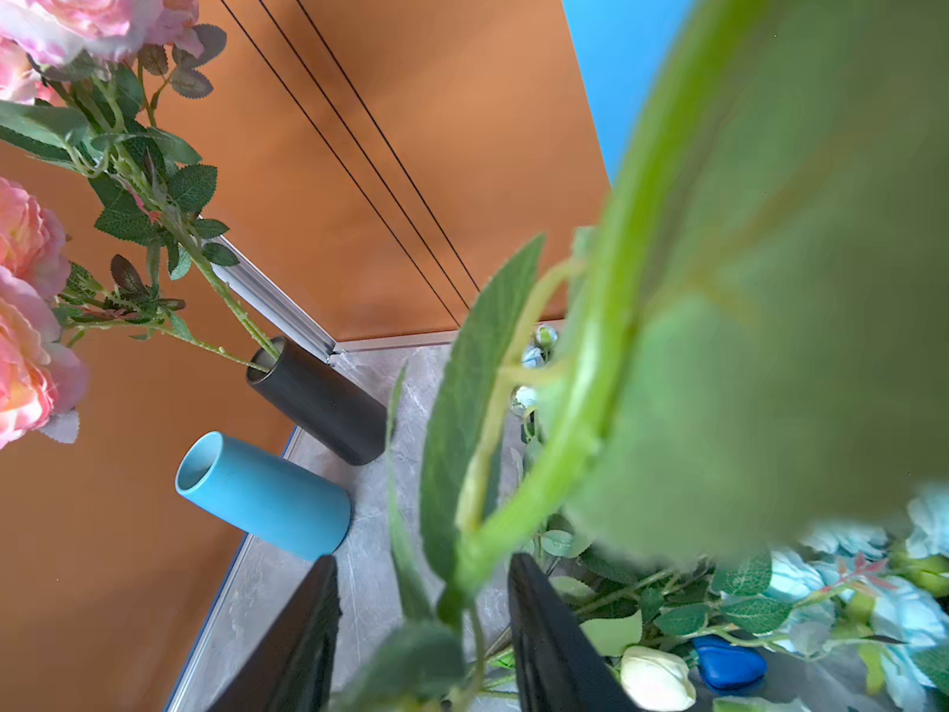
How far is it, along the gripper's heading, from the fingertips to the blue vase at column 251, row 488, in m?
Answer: 0.271 m
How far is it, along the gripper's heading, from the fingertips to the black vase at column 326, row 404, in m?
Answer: 0.371 m
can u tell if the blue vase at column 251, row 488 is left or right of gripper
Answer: left
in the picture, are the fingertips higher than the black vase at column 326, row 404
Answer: no
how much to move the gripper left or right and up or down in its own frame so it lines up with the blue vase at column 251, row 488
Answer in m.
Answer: left by 0.194 m; down by 0.244 m
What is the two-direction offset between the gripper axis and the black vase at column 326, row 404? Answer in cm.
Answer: left by 12.8 cm; down by 20.6 cm
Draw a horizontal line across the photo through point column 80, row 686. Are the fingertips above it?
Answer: yes
